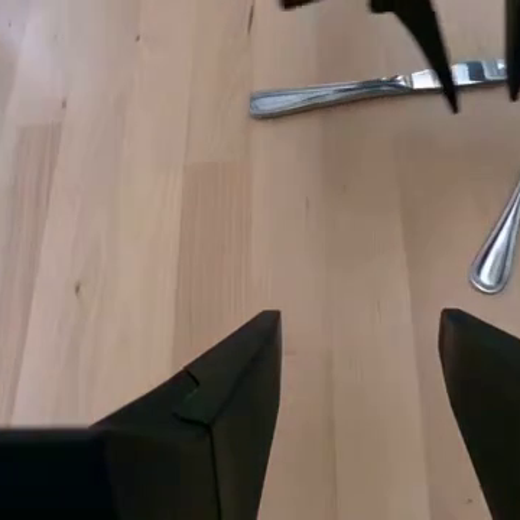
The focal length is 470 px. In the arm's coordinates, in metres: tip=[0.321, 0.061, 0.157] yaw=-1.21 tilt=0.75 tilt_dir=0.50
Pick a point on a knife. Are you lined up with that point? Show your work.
Knife: pixel (272, 103)
Going straight down, the gripper lands at: (375, 400)
Error right in the image ≈ -0.063 m
Error up in the image ≈ 0.197 m
Image right, in the arm's axes = (cos(yaw), sin(yaw)) = (cos(-1.21), sin(-1.21)) = (0.353, -0.936)
Image up, in the arm's axes = (-sin(yaw), cos(yaw)) = (0.936, 0.353)
Move = error right * image right + error up * image up = -0.063 * (0.353, -0.936) + 0.197 * (0.936, 0.353) = (0.162, 0.129) m
New position = tip + move = (0.321, 0.061) + (0.162, 0.129) = (0.483, 0.190) m
Length of the move = sqrt(0.162^2 + 0.129^2) = 0.207 m
Lined up (within 0.02 m)? 0.207 >= 0.02, so no
